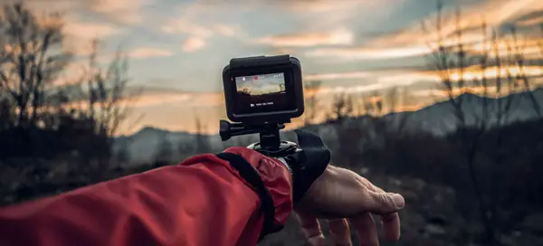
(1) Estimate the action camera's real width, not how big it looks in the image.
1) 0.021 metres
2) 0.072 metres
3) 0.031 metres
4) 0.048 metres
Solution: 2) 0.072 metres
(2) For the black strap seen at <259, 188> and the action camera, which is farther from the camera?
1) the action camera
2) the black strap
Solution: 1) the action camera
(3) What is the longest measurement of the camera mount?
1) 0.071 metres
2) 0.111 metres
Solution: 1) 0.071 metres
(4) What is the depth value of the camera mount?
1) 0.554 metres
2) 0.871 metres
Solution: 2) 0.871 metres
